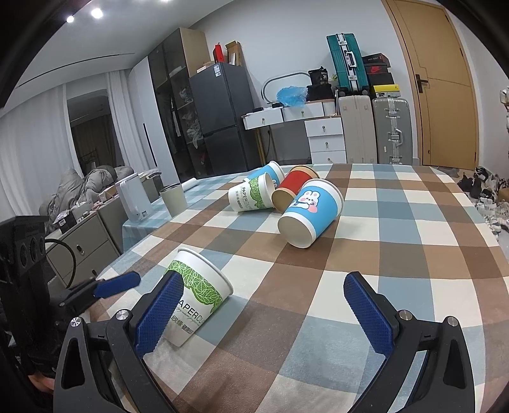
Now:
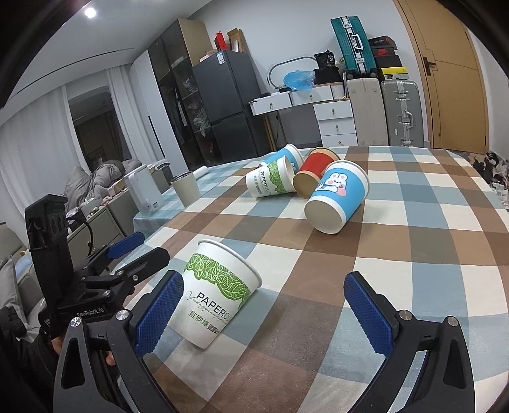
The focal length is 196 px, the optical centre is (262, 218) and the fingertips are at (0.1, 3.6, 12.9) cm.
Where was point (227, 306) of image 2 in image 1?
[200, 310]
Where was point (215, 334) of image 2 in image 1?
[189, 333]
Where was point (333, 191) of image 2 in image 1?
[304, 207]
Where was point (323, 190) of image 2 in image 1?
[295, 207]
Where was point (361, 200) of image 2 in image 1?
[335, 217]
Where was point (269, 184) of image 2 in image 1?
[249, 199]
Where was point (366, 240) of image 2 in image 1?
[335, 254]
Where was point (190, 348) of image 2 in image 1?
[166, 345]
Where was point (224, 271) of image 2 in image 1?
[198, 277]
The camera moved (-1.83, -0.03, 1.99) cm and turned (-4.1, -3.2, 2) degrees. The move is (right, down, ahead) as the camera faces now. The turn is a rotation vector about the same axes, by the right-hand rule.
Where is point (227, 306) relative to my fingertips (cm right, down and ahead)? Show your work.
Same point in image 1: (200, 310)
Lens distortion: too large to triangulate
Depth: about 15.5 cm
Right of the camera: about -3.0 cm
Down from the camera: about 7.6 cm
From the fingertips = (right, down, depth) - fingertips = (-3.0, 7.6, 15.5) - (0.1, 3.6, 12.9) = (-3.1, 4.0, 2.6) cm
Between the fingers? no
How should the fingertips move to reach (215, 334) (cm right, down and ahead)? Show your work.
Same point in image 1: (189, 333)
Lens distortion: too large to triangulate
Depth: about 14.9 cm
Right of the camera: about -4.2 cm
Down from the camera: about 10.3 cm
From the fingertips = (right, down, depth) - fingertips = (-4.2, 10.3, 14.9) - (0.1, 3.6, 12.9) = (-4.3, 6.7, 2.0) cm
Between the fingers? no
